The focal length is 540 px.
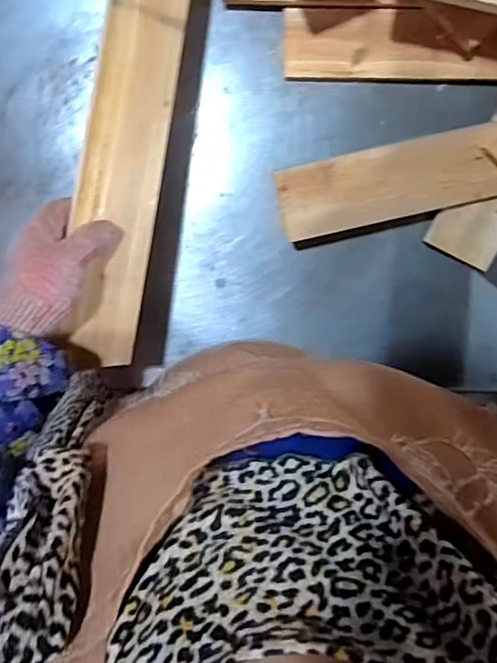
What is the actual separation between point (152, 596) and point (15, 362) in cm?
25.0

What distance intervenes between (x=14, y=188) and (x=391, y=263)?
1.497 feet

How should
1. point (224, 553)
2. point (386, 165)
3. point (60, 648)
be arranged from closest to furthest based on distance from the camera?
1. point (60, 648)
2. point (224, 553)
3. point (386, 165)

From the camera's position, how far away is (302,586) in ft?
0.76

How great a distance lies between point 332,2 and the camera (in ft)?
1.79

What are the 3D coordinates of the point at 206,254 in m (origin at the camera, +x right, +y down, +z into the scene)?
(-0.050, -0.101, 0.633)

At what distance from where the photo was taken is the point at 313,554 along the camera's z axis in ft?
0.79

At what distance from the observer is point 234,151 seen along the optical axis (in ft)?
1.95

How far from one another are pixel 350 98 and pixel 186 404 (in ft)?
1.49

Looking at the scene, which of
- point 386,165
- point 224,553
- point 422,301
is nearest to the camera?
point 224,553

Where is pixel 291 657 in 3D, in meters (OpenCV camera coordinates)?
(0.014, 0.100, 0.205)

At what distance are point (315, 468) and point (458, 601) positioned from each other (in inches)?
3.17

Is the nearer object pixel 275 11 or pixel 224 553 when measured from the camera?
pixel 224 553

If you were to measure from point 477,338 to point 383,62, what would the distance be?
34.1cm

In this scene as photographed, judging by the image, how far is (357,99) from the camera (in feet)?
1.97

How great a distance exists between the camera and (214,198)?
612 millimetres

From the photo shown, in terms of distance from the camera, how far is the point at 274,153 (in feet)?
1.96

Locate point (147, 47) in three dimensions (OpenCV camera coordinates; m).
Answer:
(-0.097, -0.278, 0.470)

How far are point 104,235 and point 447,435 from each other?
32.7 centimetres

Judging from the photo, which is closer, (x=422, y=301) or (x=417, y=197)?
(x=417, y=197)

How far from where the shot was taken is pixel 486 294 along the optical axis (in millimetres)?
637

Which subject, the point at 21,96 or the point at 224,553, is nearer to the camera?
the point at 224,553

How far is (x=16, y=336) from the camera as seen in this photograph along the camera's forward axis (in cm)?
42.5
